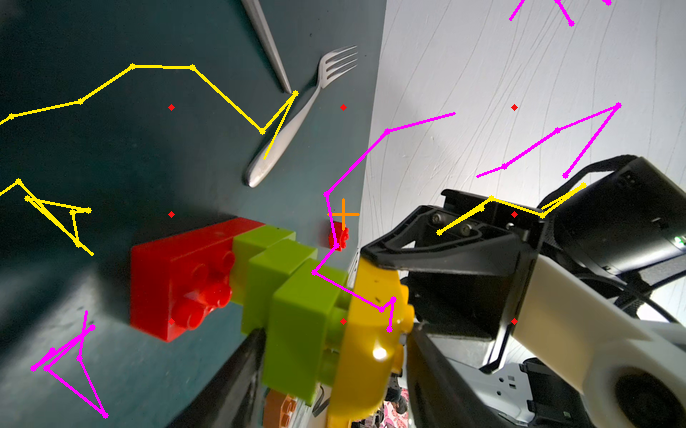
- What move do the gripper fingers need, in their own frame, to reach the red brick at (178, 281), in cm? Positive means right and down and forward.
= -5.9, -2.5, 0.5
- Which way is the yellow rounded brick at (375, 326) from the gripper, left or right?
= right
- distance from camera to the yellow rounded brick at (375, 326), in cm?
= 7.5
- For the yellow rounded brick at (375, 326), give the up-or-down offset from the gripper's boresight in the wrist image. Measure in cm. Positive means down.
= -2.3
